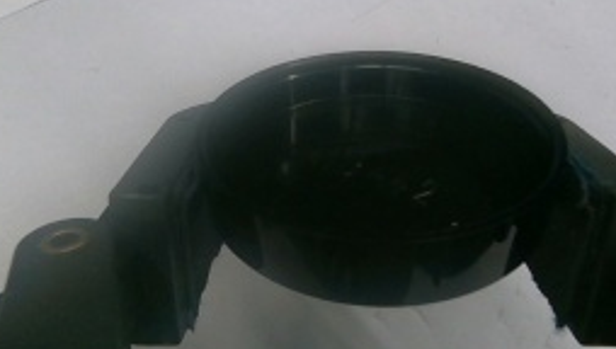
pixel (609, 175) distance to camera (inches):
3.0
nearer the camera, pixel (170, 185) or pixel (357, 42):
pixel (170, 185)
measured depth of pixel (202, 173) (inches):
3.3
